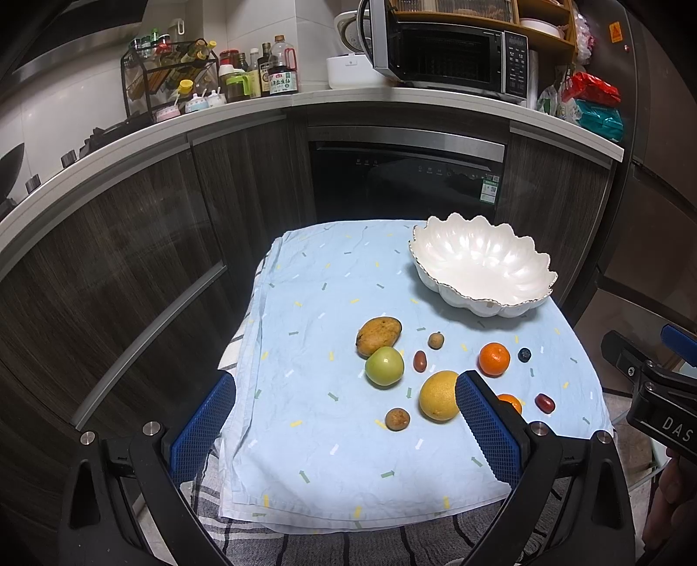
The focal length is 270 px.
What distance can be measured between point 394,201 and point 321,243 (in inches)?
12.90

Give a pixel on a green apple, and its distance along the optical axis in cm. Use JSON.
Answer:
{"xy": [384, 365], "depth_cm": 30.3}

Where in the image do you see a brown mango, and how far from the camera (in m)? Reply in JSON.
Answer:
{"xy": [378, 335], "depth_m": 0.346}

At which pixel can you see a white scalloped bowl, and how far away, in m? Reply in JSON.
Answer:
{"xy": [483, 263], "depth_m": 0.495}

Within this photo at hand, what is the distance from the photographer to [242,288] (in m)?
0.752

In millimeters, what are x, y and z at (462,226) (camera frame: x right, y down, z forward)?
(252, -150, 524)

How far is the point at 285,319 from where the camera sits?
1.357 feet

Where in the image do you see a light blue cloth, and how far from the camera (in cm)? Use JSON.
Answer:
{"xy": [331, 435], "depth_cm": 27.6}

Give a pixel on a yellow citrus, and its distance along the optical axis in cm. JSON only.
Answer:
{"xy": [438, 395], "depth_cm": 26.1}

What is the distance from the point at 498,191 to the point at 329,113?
20.60 inches

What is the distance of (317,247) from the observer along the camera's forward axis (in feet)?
1.843

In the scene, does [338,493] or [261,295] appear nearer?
[338,493]

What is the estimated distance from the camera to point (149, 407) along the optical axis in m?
0.494

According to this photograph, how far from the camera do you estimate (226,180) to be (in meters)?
0.573

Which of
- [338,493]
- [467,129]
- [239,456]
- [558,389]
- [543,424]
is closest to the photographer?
[543,424]

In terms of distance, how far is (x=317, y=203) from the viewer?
0.895 metres

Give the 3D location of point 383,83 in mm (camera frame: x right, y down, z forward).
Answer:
(133, -736, 708)

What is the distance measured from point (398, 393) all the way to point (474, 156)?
0.608 m

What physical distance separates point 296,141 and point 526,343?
2.698 ft

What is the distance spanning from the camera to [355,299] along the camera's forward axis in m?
0.443

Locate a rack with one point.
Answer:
[174,74]

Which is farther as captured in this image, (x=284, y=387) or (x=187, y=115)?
(x=187, y=115)

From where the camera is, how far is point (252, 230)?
0.722 meters
